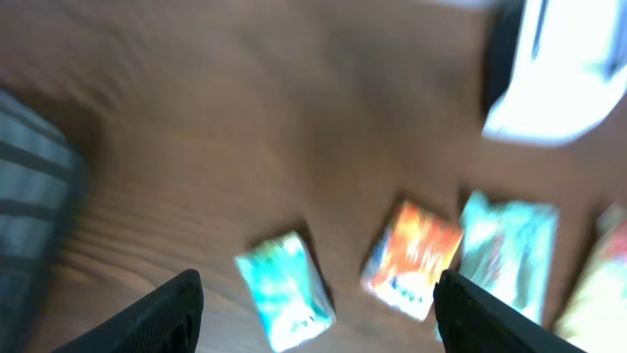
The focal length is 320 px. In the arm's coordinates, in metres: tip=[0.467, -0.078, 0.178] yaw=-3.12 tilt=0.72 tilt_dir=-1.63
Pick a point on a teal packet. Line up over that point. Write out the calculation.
Teal packet: at (277, 269)
Going straight down, the gripper lands at: (301, 273)
Error right in the image ≈ -0.017 m
Error up in the image ≈ 0.003 m
Image right, in the arm's axes = (cos(yaw), sin(yaw)) = (cos(-3.12), sin(-3.12)) = (-1.000, -0.022)
Image up, in the arm's axes = (-sin(yaw), cos(yaw)) = (0.022, -1.000)
Move = error right × image right + error up × image up = -0.017 × (-1.000, -0.022) + 0.003 × (0.022, -1.000) = (0.017, -0.003) m
Target = tip + move = (0.467, -0.078) + (0.017, -0.003) = (0.484, -0.081) m
Distance to move = √(0.017² + (-0.003)²) = 0.017 m
Lined up before the move (within 0.02 m)? 0.017 < 0.02, so yes
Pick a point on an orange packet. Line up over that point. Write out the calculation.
Orange packet: at (412, 255)
Going straight down, the gripper lands at: (301, 273)
Error right in the image ≈ 0.085 m
Error up in the image ≈ 0.013 m
Image right, in the arm's axes = (cos(yaw), sin(yaw)) = (cos(-3.12), sin(-3.12)) = (-1.000, -0.022)
Image up, in the arm's axes = (-sin(yaw), cos(yaw)) = (0.022, -1.000)
Move = error right × image right + error up × image up = 0.085 × (-1.000, -0.022) + 0.013 × (0.022, -1.000) = (-0.085, -0.015) m
Target = tip + move = (0.467, -0.078) + (-0.085, -0.015) = (0.382, -0.093) m
Distance to move = √((-0.085)² + (-0.015)²) = 0.086 m
Lined up before the move (within 0.02 m)? 0.086 ≥ 0.02, so no
